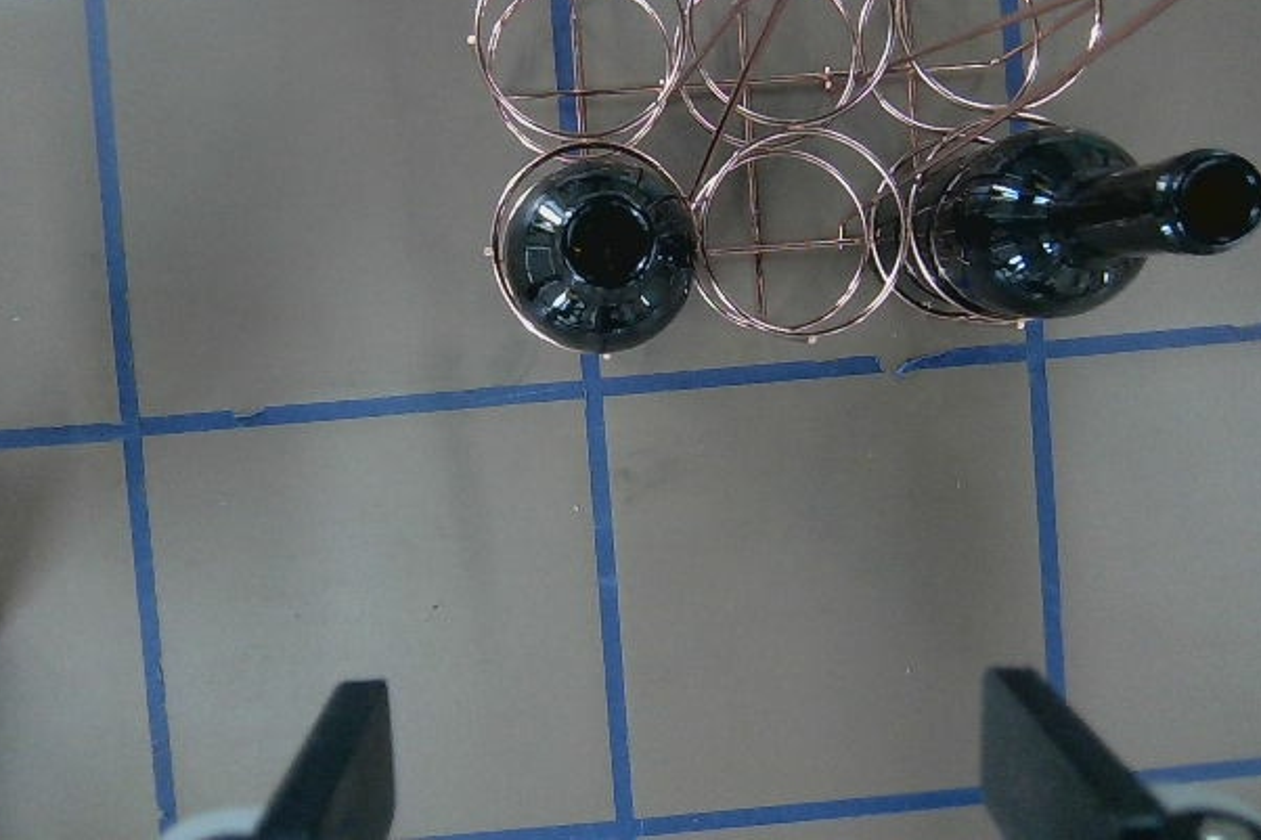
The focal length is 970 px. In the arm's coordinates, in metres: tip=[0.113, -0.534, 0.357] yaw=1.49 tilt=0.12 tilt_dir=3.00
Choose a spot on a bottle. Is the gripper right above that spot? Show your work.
Bottle: at (1037, 223)
Going straight down, the gripper lands at: (629, 464)
Offset right in the image ≈ 0.141 m
Offset up in the image ≈ 0.102 m
Image right, in the arm's axes = (cos(yaw), sin(yaw)) = (cos(1.49), sin(1.49)) = (0.081, 0.997)
Image up, in the arm's axes = (-sin(yaw), cos(yaw)) = (-0.997, 0.081)
Move = offset right · image right + offset up · image up = 0.141 · (0.081, 0.997) + 0.102 · (-0.997, 0.081) = (-0.090, 0.149) m
Target = tip + move = (0.113, -0.534) + (-0.090, 0.149) = (0.023, -0.385) m
Distance to move = √((-0.090)² + 0.149²) = 0.174 m
Lined up (within 0.02 m)? 0.174 ≥ 0.02, so no
